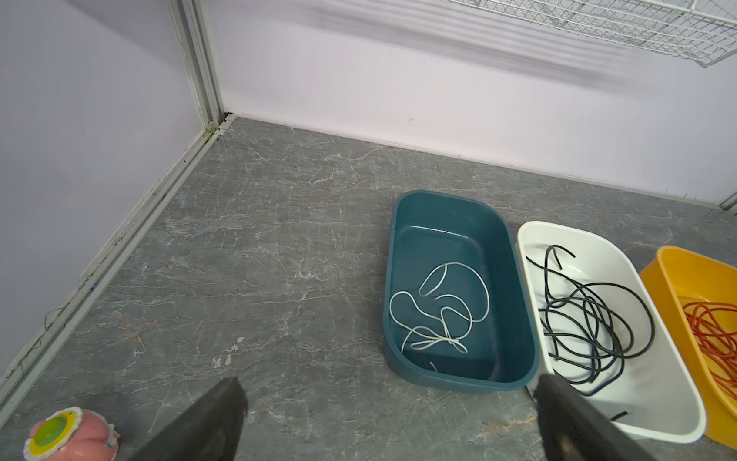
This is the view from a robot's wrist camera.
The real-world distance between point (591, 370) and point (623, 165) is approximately 51.0 centimetres.
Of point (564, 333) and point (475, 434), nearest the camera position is point (475, 434).
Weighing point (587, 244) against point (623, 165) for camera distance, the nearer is point (587, 244).
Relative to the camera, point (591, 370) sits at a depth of 33.8 centimetres.
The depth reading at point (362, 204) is 48.5 centimetres.
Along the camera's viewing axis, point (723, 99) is 51.3 centimetres out.
